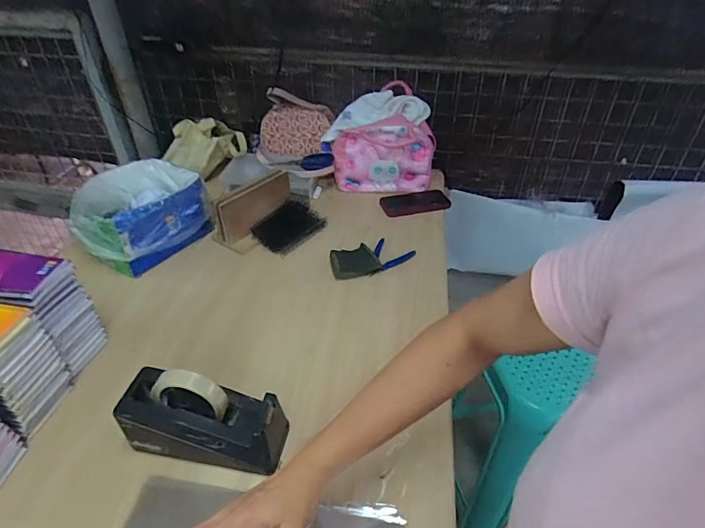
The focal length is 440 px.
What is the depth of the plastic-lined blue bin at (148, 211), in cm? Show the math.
Edges: (83, 246), (198, 174)
Physical span ≈ 28.5 cm
Span in pixels = √((198 - 83)² + (246 - 174)²) = 136 px
Depth = focal length · physical span / span in pixels = 440 · 28.5 / 136 = 92.2 cm
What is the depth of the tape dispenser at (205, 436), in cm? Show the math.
Edges: (117, 403), (287, 436)
Physical span ≈ 22.5 cm
Span in pixels = √((287 - 117)² + (436 - 403)²) = 173 px
Depth = focal length · physical span / span in pixels = 440 · 22.5 / 173 = 57.2 cm
